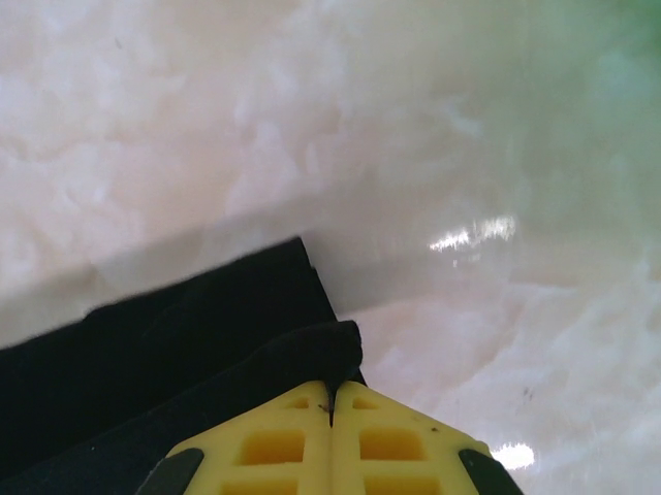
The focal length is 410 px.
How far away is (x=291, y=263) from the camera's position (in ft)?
0.463

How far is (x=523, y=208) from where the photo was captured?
0.133 m

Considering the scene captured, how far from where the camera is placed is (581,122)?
0.423ft

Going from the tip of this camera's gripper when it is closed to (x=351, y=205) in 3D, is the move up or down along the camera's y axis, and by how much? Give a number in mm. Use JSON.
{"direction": "up", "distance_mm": 51}

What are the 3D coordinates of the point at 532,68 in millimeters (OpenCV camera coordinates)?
(65, -59, 129)

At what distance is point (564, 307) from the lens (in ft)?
0.440

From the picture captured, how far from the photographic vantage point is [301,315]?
0.140 m

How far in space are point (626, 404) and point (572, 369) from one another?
2.1 cm

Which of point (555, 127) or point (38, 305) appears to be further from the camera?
point (38, 305)

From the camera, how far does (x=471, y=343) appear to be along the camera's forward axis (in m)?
0.138

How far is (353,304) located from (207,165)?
71mm

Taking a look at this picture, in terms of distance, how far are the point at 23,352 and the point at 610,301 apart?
0.696 feet

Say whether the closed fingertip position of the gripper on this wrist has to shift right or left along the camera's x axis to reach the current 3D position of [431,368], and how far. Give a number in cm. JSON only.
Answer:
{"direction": "right", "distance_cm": 3.4}

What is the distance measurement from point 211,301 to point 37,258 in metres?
0.070

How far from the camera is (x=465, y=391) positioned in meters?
0.140

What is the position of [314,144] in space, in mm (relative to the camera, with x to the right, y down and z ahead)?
(-5, -36, 138)

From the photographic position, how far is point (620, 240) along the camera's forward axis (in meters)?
0.131

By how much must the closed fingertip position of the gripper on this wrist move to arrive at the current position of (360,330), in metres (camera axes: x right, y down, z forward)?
(0.010, -0.008, 0.048)

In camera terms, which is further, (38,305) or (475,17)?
(38,305)

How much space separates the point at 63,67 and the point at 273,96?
78 mm

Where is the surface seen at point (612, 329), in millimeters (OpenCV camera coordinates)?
(94, 26, 133)

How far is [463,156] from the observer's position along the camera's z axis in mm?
134

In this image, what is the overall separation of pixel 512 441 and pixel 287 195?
0.116m

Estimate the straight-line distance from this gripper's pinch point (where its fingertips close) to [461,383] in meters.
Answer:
0.065
